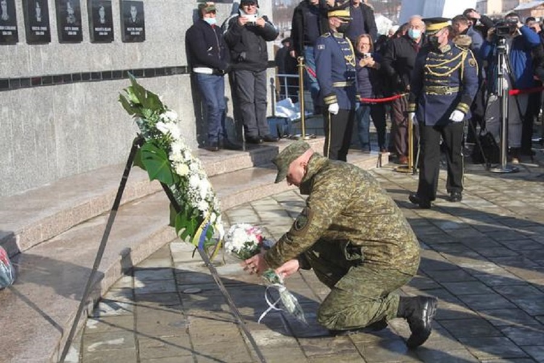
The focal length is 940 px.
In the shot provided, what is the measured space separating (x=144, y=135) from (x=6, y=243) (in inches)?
92.5

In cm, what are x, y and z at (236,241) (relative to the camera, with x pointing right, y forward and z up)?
(-22, 574, -37)

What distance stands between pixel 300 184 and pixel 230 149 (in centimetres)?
647

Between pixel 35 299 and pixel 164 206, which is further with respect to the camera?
pixel 164 206

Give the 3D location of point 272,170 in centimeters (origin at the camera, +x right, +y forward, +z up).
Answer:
(1, 1152, 14)

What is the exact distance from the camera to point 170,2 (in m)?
11.7

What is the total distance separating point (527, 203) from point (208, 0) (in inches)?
223

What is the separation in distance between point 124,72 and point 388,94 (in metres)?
4.10

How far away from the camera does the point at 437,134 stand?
9984 millimetres

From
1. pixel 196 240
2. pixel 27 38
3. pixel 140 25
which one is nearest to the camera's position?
pixel 196 240

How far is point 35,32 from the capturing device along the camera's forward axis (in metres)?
9.02

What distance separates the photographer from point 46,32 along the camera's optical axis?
9227 millimetres

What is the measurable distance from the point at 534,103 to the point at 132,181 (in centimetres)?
637

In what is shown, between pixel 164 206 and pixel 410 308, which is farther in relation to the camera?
pixel 164 206

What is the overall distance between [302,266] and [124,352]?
1.28 m

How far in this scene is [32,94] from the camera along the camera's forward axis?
8.97m

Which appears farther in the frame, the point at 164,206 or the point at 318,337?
the point at 164,206

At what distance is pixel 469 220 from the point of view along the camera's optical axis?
927 cm

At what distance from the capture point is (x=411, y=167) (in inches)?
483

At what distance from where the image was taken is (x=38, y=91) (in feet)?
29.8

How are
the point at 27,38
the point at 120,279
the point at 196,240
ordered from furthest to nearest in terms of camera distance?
the point at 27,38
the point at 120,279
the point at 196,240

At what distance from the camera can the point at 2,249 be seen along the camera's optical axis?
651 cm

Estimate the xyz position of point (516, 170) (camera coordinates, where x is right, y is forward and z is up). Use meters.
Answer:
(3.15, 12.09, 0.14)
